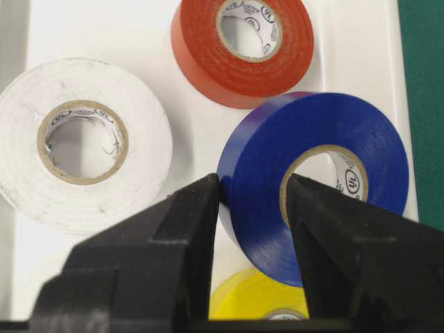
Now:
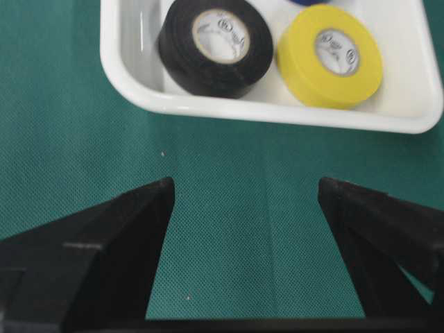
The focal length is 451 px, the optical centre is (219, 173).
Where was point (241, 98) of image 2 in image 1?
out of view
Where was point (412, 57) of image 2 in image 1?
out of view
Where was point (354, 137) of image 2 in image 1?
out of view
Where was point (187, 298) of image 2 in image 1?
out of view
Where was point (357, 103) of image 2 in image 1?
out of view
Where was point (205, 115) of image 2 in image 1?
out of view
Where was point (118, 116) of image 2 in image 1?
out of view
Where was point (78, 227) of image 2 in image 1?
on the gripper
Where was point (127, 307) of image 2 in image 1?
on the gripper
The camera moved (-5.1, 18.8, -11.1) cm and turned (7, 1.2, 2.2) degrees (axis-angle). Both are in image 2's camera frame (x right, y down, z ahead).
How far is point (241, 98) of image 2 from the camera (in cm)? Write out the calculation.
In image 1: out of view, so can't triangulate
Depth ≈ 29.2 cm
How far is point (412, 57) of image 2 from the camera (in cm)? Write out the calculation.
In image 1: out of view, so can't triangulate
Depth ≈ 31.9 cm
